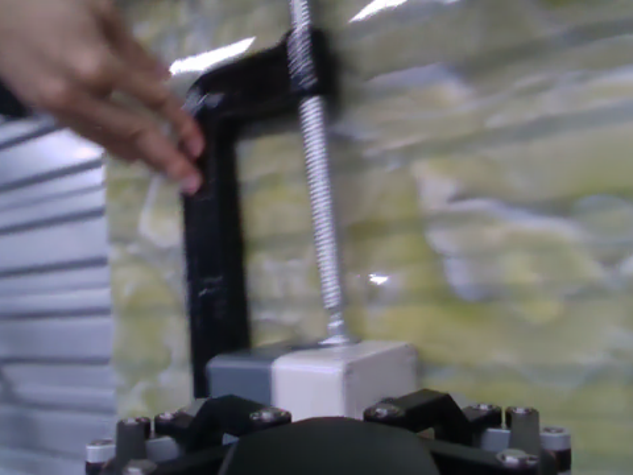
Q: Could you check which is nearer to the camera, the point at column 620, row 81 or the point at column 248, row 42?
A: Pretty sure it's the point at column 620, row 81.
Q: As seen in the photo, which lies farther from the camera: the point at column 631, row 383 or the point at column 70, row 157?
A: It's the point at column 70, row 157.
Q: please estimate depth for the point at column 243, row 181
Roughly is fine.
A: Looks like 15 inches.
